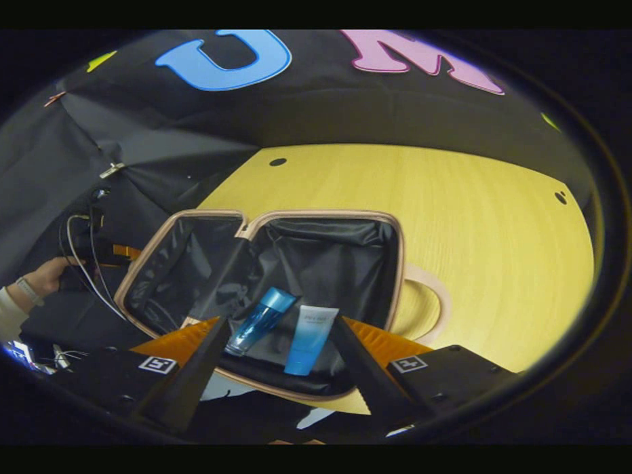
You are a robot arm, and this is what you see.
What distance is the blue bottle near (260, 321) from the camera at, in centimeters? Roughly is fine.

26 cm.

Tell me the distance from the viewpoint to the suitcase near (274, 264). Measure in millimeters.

335 mm.

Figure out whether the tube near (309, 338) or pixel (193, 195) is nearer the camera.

The tube near (309, 338).

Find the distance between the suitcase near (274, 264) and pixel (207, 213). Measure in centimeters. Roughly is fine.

18 cm.

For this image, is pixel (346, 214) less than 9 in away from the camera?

No.

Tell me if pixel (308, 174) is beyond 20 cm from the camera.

Yes.

